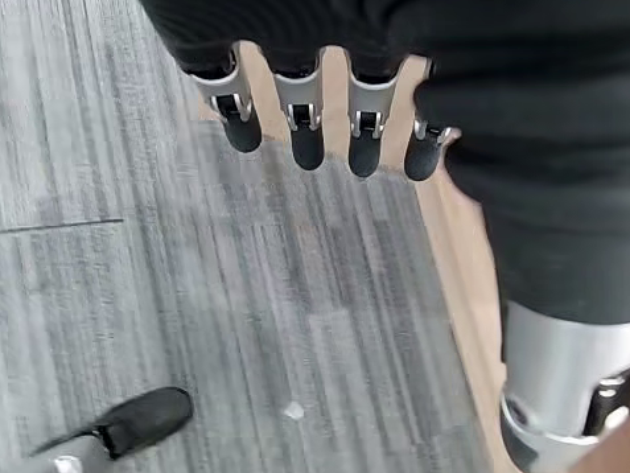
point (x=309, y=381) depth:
551 millimetres.
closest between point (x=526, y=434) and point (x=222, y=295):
Point (x=526, y=434).
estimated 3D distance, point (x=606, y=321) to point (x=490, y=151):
42 millimetres.
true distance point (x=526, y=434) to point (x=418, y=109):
95 millimetres.
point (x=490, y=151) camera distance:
60 millimetres.
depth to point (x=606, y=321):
73 millimetres.
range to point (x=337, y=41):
73 millimetres.
